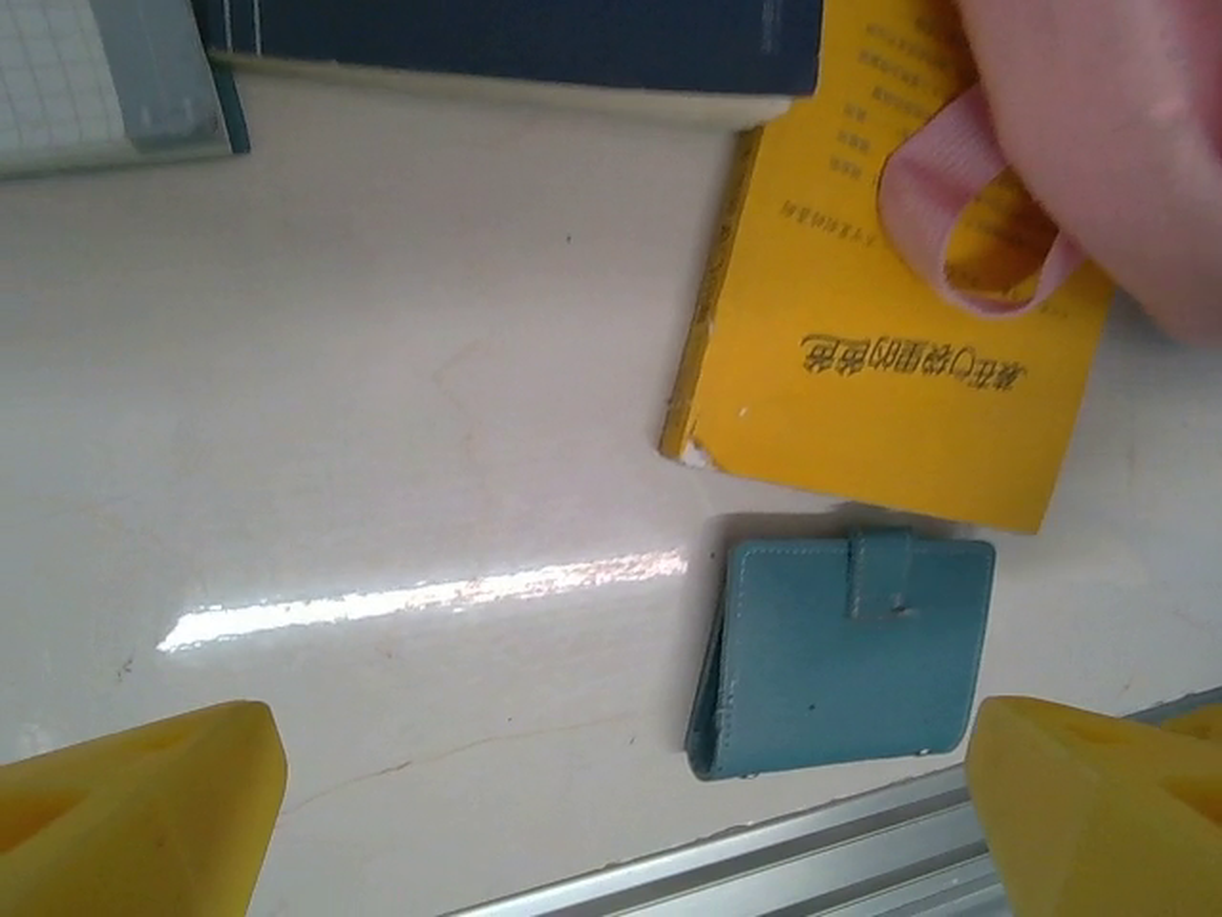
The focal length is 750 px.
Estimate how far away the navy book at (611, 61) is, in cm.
16.6
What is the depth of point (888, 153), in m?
0.208
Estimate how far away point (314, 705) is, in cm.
19.7
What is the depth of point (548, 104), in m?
0.182
